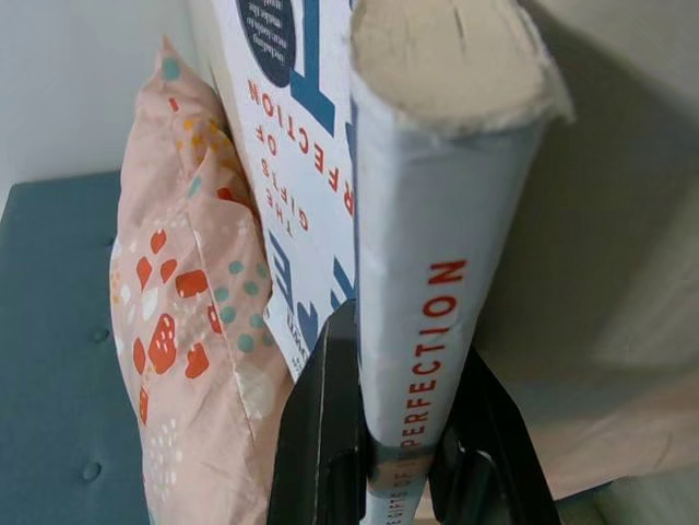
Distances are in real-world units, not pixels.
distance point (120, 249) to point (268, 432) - 24 cm.
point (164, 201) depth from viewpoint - 45 cm.
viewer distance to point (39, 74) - 81 cm.
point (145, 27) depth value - 81 cm.
